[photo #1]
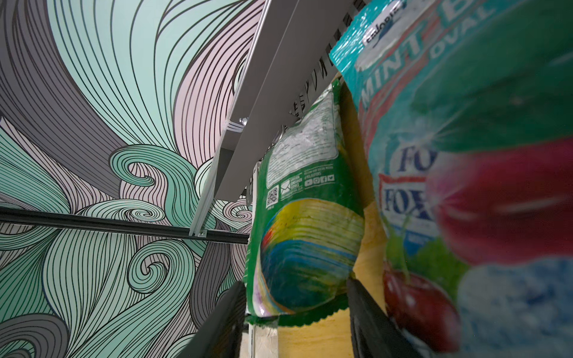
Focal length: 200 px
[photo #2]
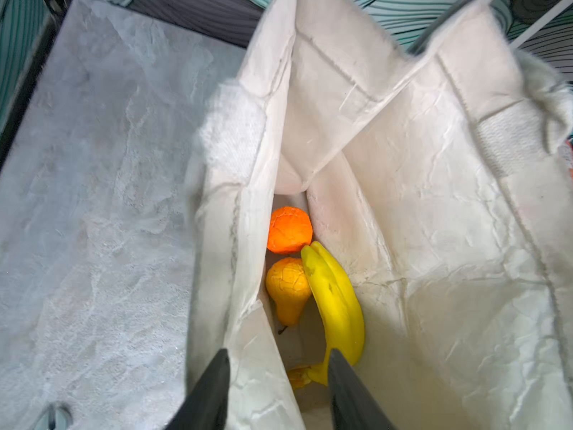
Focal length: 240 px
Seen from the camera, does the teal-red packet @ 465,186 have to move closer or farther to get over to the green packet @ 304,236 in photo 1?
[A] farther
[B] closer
A
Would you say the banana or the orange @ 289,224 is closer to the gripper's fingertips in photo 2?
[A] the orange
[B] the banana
B
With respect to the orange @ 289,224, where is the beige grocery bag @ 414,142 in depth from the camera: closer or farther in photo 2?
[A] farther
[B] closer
B
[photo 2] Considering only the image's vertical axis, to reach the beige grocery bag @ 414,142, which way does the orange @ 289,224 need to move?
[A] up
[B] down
A
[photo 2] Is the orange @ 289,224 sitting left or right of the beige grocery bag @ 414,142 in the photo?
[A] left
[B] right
A
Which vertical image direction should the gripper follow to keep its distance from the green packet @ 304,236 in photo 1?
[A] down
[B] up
A
